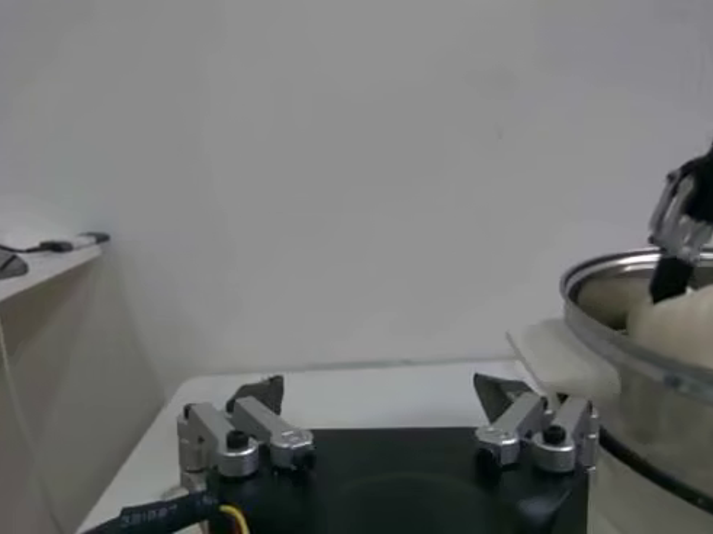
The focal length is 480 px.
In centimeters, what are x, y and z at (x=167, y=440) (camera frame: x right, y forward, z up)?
(-22.4, 56.0, -20.5)

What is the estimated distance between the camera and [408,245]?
67.6 cm

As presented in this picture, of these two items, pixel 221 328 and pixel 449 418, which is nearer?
pixel 449 418

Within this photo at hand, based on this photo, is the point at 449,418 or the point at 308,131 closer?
the point at 449,418

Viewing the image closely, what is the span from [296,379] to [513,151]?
0.44 m

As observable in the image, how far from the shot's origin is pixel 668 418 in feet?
0.79

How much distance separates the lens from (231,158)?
25.59 inches

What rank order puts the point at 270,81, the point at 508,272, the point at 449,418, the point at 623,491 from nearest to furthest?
the point at 623,491 < the point at 449,418 < the point at 270,81 < the point at 508,272

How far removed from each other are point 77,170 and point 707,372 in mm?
728

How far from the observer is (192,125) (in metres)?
0.64

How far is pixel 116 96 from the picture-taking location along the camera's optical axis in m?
0.63

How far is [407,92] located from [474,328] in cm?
34.8

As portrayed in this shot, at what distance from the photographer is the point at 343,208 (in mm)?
664

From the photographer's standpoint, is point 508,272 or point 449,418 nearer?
point 449,418

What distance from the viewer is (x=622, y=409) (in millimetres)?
268

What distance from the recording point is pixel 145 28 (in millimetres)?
608

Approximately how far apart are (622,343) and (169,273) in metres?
0.60

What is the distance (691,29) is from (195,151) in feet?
2.17

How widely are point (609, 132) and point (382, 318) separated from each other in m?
0.40

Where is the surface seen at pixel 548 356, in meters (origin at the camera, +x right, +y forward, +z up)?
(0.121, 0.299, -0.056)

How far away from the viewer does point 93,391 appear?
0.74 metres

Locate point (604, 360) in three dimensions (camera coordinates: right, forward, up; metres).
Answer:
(0.146, 0.278, -0.055)

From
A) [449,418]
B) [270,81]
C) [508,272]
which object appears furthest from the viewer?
[508,272]
